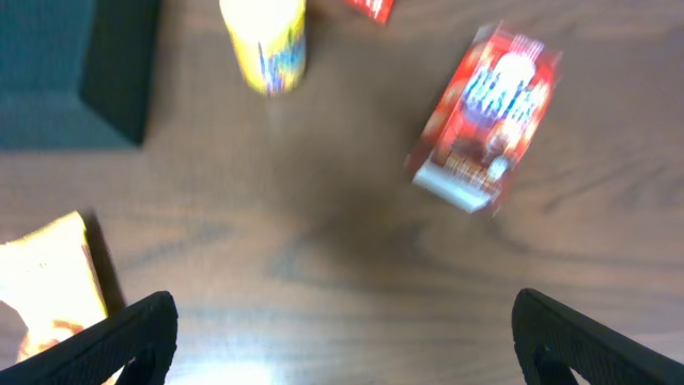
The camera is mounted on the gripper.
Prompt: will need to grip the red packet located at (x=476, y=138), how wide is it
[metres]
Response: 0.07 m

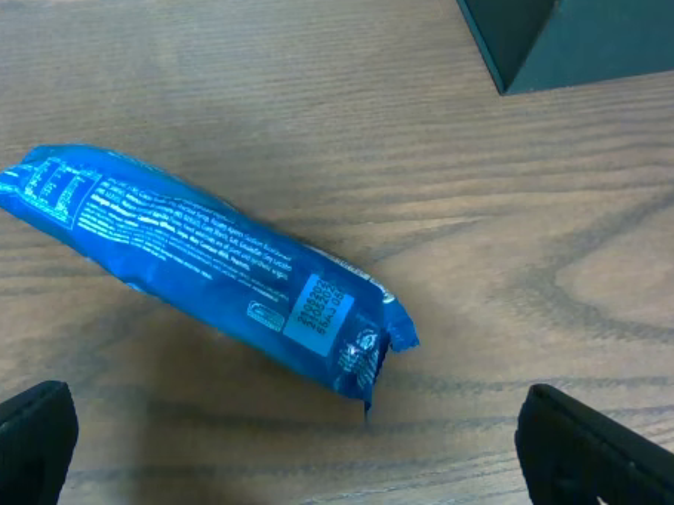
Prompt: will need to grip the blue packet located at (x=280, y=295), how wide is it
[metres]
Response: 0.04 m

